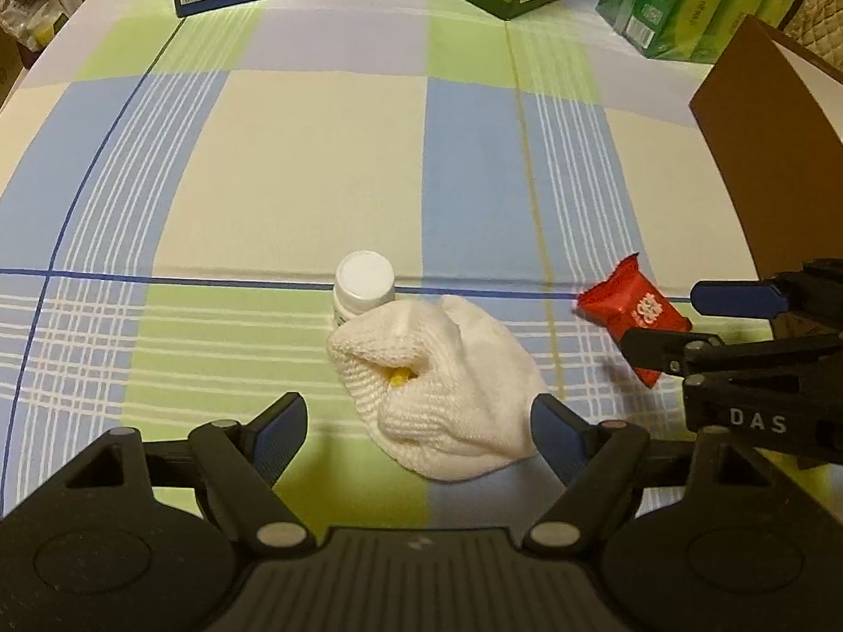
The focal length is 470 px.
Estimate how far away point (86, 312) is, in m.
0.20
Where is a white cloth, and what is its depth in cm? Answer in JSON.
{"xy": [457, 421], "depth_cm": 16.6}
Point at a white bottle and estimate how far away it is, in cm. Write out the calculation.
Position in the image: (363, 279)
Endpoints: (334, 288), (393, 288)
Span in pixels = 393 - 334 = 59 px
Real span ≈ 2.4 cm
Depth = focal length × real span / span in pixels = 470 × 2.4 / 59 = 19.1 cm
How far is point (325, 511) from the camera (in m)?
0.18
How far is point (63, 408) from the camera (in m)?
0.18
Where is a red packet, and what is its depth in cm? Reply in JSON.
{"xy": [624, 302], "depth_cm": 22.9}
